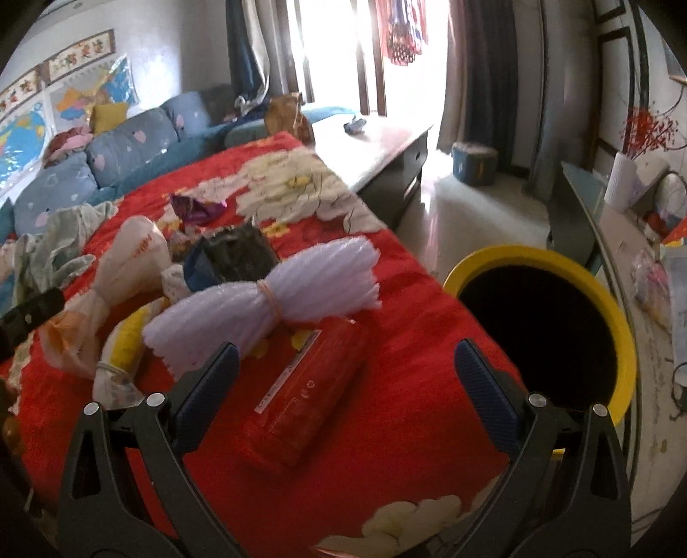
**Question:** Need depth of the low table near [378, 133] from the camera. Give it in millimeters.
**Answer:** Roughly 1149 millimeters.

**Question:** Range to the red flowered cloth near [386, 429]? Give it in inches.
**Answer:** 4.5 inches, roughly.

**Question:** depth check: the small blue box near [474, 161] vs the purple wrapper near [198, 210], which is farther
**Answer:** Farther: the small blue box

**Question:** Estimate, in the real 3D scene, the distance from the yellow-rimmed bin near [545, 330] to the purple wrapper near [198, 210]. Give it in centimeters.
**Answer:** Somewhere around 52.2 centimeters.

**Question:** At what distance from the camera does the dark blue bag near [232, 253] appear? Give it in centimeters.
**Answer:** Roughly 17.6 centimeters.

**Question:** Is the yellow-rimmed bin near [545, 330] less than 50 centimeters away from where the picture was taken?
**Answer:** yep

